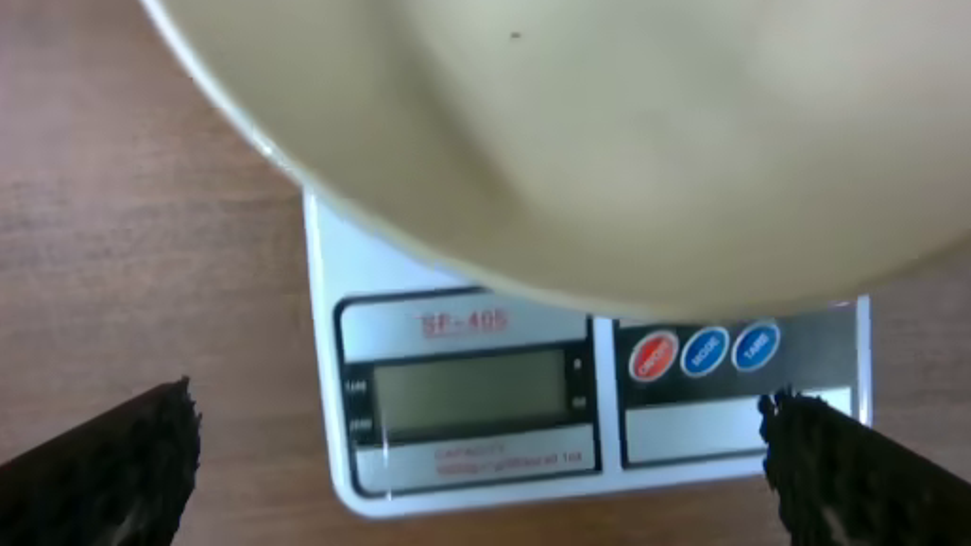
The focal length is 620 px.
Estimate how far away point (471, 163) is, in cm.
14.0
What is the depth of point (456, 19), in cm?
14.8
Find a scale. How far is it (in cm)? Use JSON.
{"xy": [509, 401], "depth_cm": 16.6}
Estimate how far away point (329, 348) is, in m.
0.161
